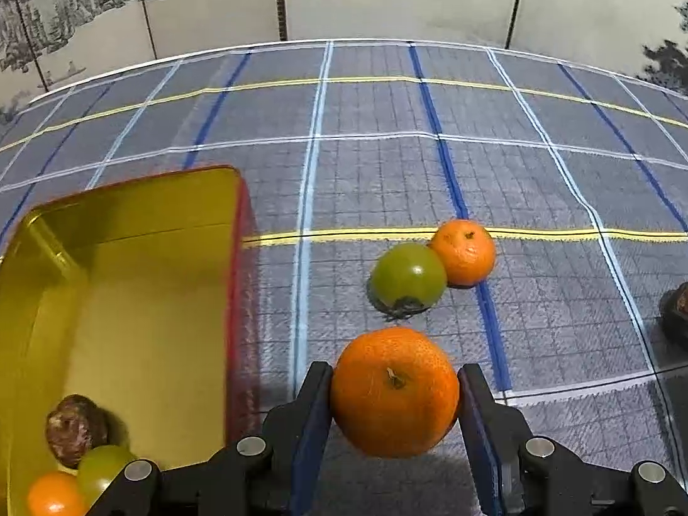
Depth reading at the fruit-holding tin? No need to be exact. 0.21 m
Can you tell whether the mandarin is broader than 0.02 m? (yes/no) yes
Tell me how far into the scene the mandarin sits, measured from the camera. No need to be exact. 0.10 m
